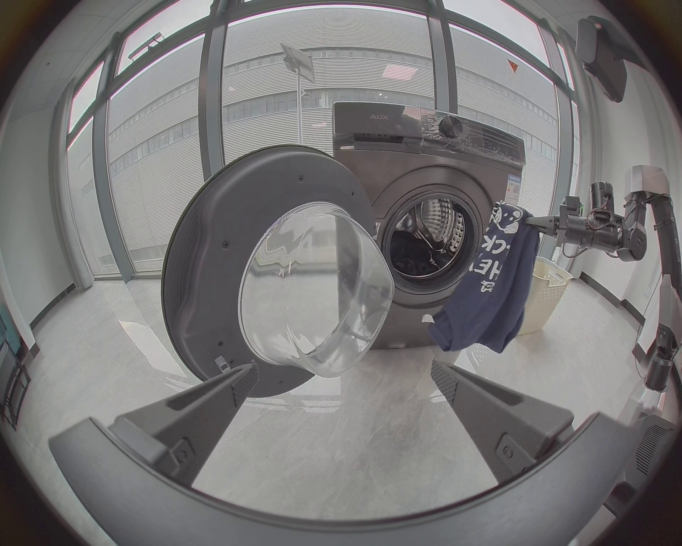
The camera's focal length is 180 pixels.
pixel <396, 347> depth value: 723 millimeters
pixel <241, 227> depth estimate: 185 millimeters
distance between pixel <370, 191> and pixel <396, 347>: 611 millimeters
distance from pixel <457, 167> to pixel <377, 274>: 369 millimeters
